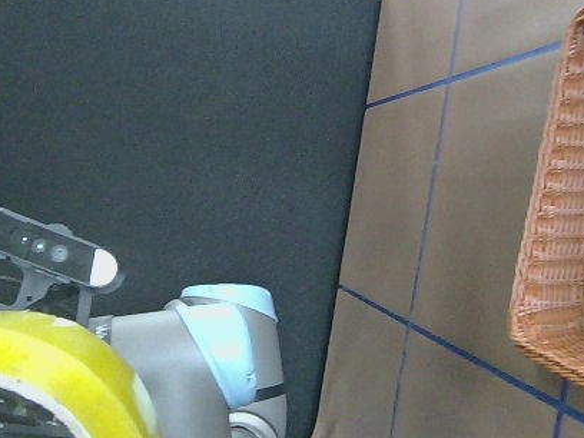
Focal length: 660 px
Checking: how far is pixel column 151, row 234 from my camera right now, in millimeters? Depth: 1431 mm.
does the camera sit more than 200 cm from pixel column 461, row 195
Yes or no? No
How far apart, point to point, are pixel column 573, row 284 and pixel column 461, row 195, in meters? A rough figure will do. I get 0.31 m.
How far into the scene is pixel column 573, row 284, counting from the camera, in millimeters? I'd say 691 mm.
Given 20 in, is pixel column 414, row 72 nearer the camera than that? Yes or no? No
